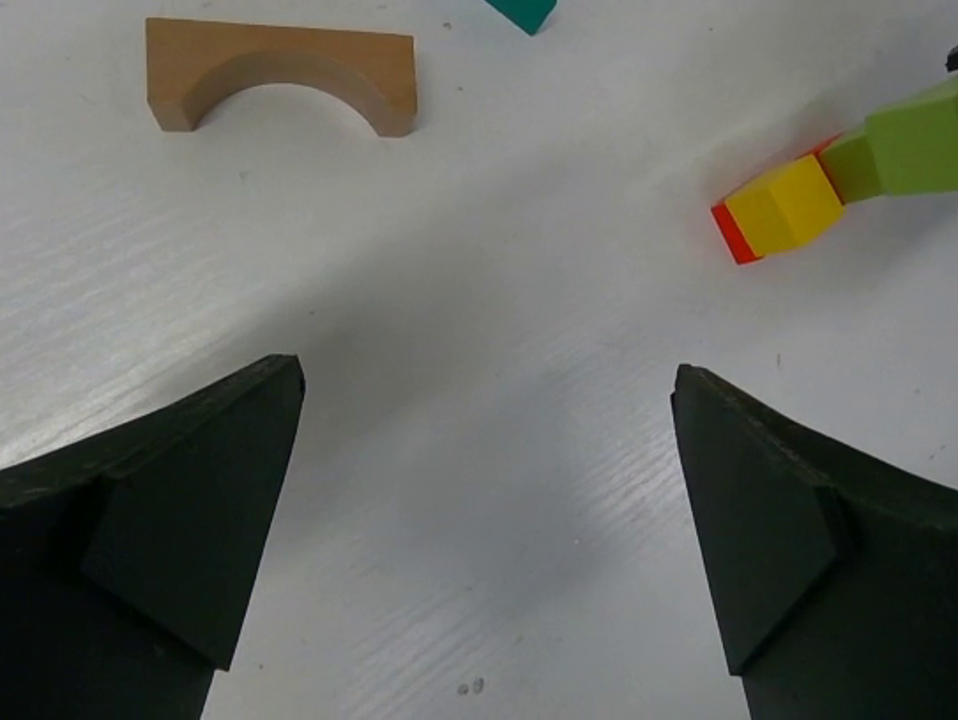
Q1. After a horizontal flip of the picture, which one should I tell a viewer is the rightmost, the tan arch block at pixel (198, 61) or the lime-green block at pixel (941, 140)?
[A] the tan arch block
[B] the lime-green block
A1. A

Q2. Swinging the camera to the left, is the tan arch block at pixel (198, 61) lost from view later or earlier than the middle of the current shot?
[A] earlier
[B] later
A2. B

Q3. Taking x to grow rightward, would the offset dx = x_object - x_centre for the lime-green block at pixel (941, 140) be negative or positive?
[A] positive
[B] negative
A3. A

